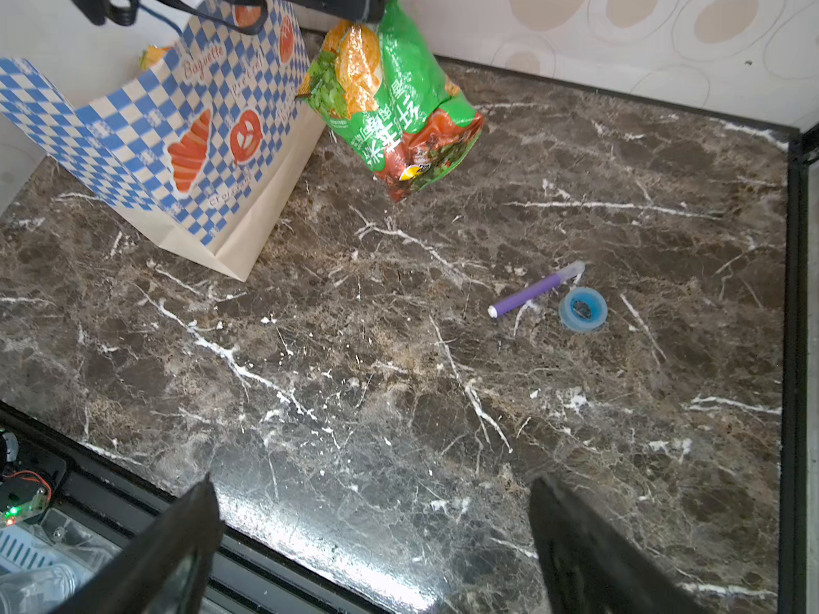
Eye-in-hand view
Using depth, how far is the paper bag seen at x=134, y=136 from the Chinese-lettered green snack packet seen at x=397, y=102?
My estimate is 0.203 metres.
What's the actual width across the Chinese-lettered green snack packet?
That'd be about 0.087 metres.
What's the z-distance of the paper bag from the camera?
Depth: 0.272 metres.
